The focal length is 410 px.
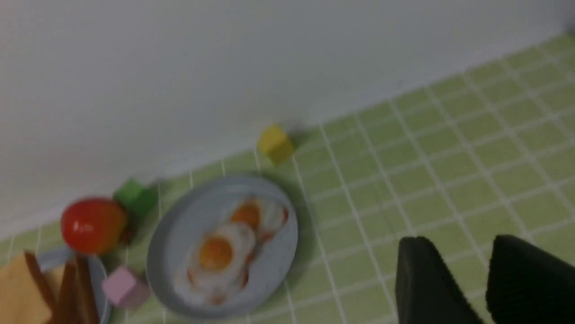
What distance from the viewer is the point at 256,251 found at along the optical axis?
17.92 inches

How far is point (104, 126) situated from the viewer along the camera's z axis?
52.1 cm

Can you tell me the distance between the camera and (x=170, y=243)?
0.491 m

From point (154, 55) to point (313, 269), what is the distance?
0.288 m

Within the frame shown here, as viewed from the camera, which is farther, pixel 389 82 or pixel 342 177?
pixel 389 82

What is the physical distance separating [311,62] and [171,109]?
0.607 ft

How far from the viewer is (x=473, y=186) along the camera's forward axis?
416mm

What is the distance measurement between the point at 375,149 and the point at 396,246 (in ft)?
0.397

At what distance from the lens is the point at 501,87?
18.33 inches

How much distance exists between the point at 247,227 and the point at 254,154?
10.6cm

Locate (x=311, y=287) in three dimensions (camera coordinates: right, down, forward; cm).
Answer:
(1.5, 12.1, 41.8)

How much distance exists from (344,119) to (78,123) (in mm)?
332

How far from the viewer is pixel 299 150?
512 millimetres

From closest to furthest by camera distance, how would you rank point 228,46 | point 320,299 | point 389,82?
point 320,299 < point 228,46 < point 389,82

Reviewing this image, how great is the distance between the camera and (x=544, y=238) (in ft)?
1.215

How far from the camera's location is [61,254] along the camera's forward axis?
1.760 ft

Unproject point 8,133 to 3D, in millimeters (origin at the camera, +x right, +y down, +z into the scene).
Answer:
(-351, -44, 499)

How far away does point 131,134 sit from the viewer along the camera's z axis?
54.4cm

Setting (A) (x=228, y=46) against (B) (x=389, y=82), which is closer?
(A) (x=228, y=46)

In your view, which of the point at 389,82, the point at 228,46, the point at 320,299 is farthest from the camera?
the point at 389,82

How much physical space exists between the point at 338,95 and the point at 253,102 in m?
0.113

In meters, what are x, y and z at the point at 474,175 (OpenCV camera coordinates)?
(0.184, 0.006, 0.422)

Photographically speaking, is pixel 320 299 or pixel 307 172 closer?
pixel 320 299
